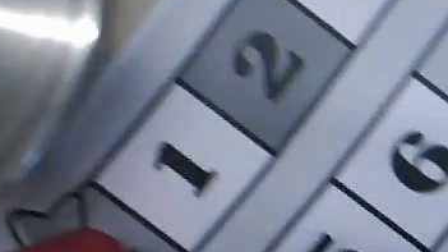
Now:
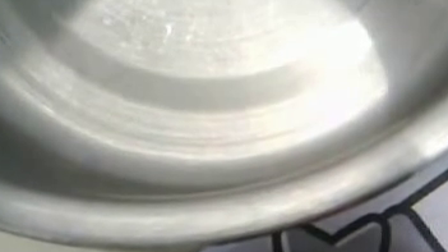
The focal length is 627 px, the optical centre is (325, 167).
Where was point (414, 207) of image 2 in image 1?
[95, 181]
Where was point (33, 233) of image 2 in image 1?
out of view
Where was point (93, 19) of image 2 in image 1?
out of view
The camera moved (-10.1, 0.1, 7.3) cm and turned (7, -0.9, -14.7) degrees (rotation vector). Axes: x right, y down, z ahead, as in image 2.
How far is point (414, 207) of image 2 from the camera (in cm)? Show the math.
Same point in image 1: (95, 181)
Lens distortion: small
Corrected for the turn = (95, 181) rotated by (-7, 0.9, 14.7) degrees = (99, 199)
Disparity in x = 99 - 414 = -315 px
Pixels from centre = 99 - 325 = -226 px
Depth = (focal length * move right - pixels from centre * move ahead) / disparity = (627 * (-10.1) - (-226) * 7.3) / (-315) = (-6332.7 - (-1649.8)) / (-315) = -4682.9 / (-315) = 14.9 cm
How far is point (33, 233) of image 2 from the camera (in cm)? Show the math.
Same point in image 1: out of view, so can't triangulate
Depth ~ 11.0 cm
